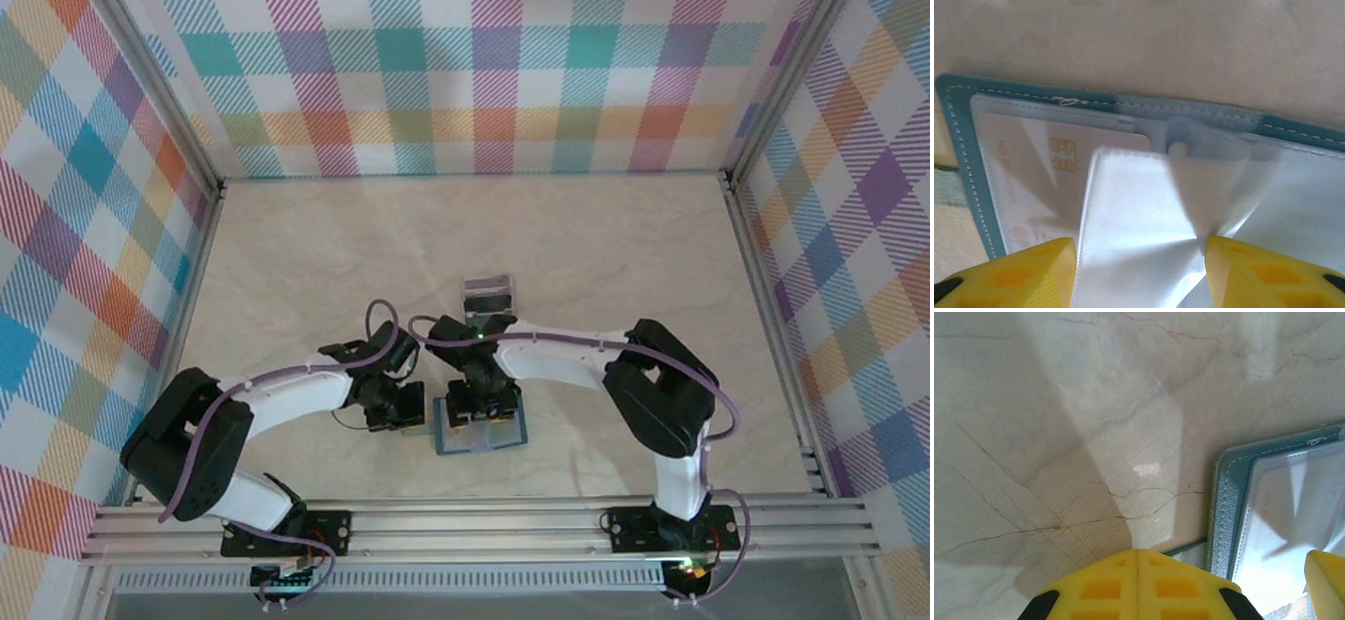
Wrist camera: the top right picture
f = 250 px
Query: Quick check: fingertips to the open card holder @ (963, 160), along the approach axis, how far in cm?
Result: 2.1 cm.
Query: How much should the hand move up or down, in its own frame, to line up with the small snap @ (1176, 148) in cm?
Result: Up: 3.9 cm.
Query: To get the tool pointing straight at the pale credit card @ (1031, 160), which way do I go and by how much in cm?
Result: Left: 4.1 cm, then up: 2.9 cm.
